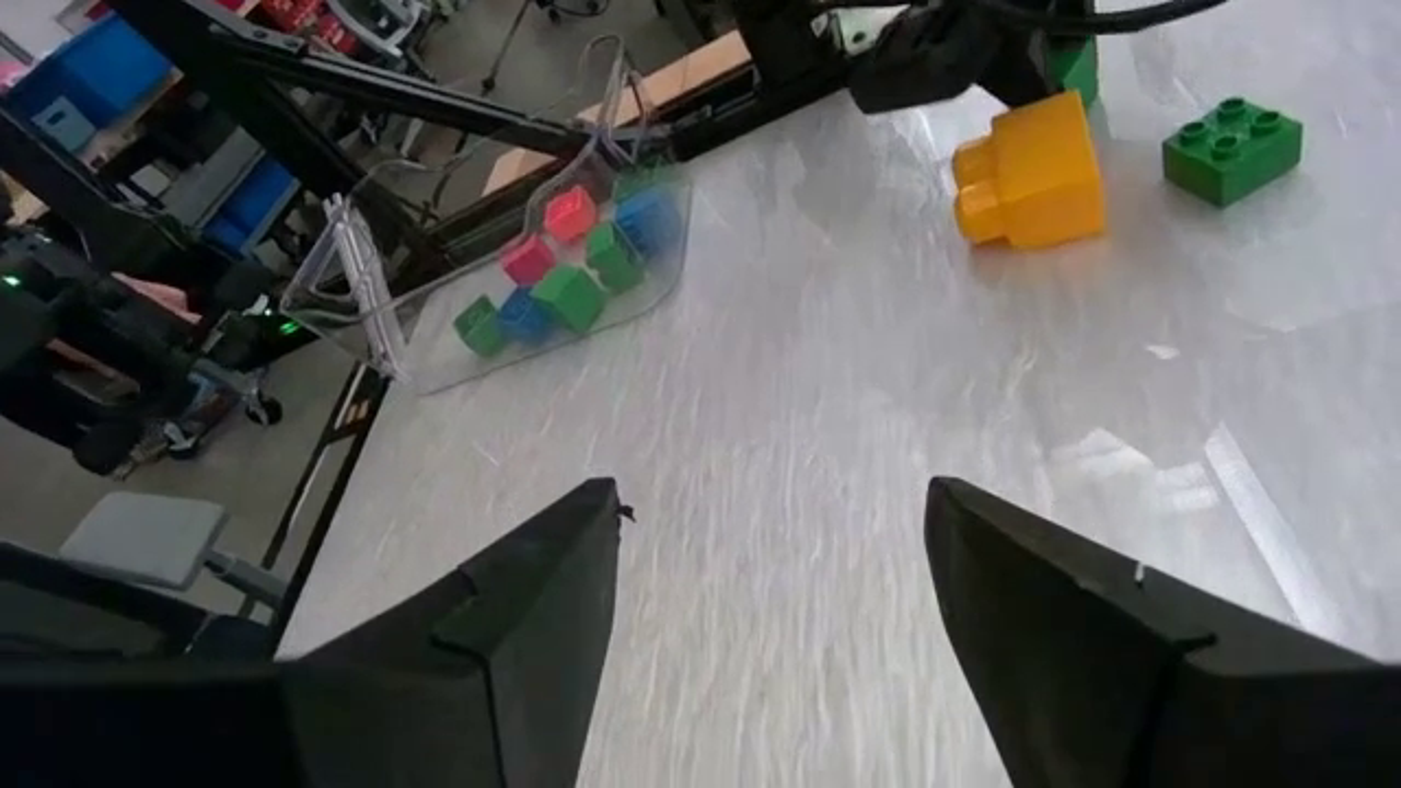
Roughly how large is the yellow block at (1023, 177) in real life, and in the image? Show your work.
Real size: about 6.5 cm
Opposite edges: (1007, 111), (1040, 245)
Size in the image = sqrt((1040 - 1007)^2 + (245 - 111)^2) = 138 px
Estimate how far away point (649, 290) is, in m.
0.44
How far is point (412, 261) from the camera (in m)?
0.63
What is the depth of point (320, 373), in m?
2.90
